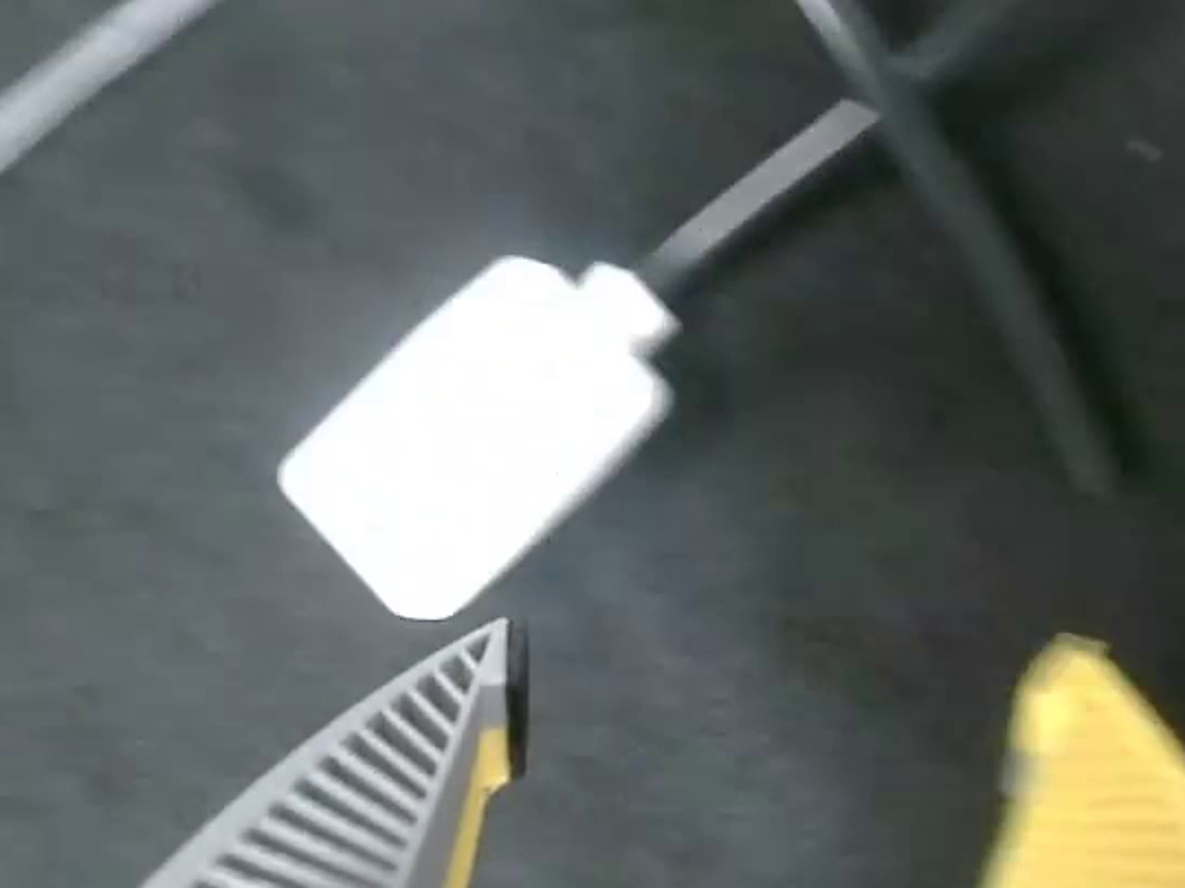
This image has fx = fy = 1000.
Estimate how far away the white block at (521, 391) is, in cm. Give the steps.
Physical span ≈ 5.8 cm
Opposite edges: (343, 561), (638, 281)
Span in pixels = sqrt((638 - 343)^2 + (561 - 281)^2) = 407 px
Depth = focal length * physical span / span in pixels = 1000 * 5.8 / 407 = 14.3 cm
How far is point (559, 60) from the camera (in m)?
0.15
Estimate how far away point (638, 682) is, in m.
0.16
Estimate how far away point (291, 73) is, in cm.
15.2
